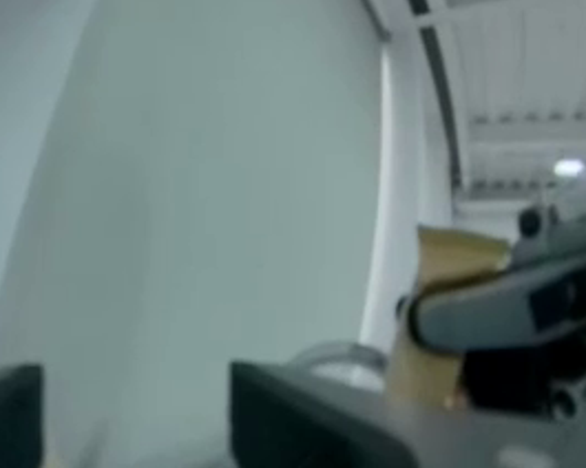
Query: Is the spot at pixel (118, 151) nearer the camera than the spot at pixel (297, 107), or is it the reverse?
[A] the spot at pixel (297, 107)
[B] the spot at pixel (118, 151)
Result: [B] the spot at pixel (118, 151)
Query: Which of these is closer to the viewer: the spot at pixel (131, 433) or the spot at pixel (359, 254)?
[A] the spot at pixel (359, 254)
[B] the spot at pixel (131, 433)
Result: [B] the spot at pixel (131, 433)
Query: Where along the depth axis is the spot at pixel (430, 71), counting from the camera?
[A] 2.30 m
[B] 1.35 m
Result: [A] 2.30 m
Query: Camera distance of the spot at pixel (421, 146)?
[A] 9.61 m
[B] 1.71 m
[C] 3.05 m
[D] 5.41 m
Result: [B] 1.71 m
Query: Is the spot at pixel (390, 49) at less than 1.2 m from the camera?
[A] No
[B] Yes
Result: [A] No
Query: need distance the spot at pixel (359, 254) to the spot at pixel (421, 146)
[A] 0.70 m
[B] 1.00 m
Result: [A] 0.70 m
